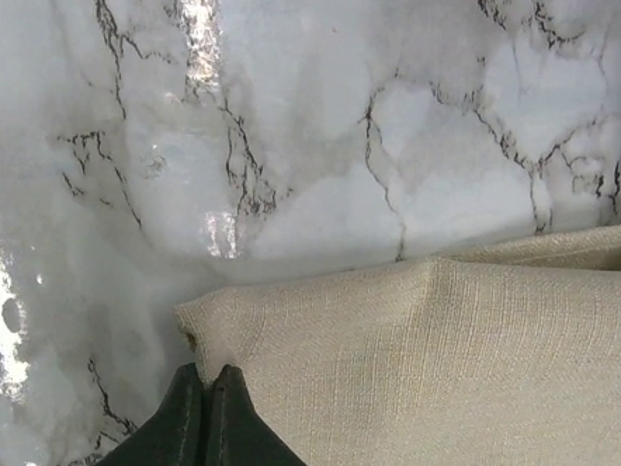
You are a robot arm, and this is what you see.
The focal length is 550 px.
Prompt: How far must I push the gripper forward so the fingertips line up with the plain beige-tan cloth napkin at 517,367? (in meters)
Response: 0.017 m

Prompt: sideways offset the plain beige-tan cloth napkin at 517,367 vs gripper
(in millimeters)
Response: 97 mm to the right

